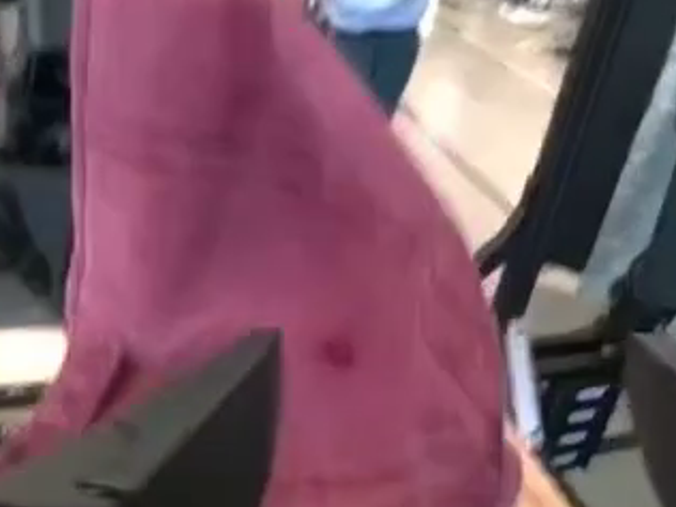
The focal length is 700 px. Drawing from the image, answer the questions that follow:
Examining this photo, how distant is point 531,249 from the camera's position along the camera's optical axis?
789 mm

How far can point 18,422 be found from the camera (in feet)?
2.366

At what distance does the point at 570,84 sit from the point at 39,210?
576mm

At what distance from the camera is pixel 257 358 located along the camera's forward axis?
95mm

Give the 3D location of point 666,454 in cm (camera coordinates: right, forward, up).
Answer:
(4.5, 9.0, -2.8)

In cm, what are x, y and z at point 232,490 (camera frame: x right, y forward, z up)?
(-1.2, 8.4, -2.8)

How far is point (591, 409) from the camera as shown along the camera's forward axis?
982mm

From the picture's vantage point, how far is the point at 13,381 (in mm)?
772

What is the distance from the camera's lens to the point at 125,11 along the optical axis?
14.8 centimetres

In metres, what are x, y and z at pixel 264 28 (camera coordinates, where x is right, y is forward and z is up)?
(-0.015, 0.145, 0.046)

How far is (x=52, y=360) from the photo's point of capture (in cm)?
82.0

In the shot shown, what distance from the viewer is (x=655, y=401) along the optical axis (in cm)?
9.3

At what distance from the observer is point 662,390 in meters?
0.092
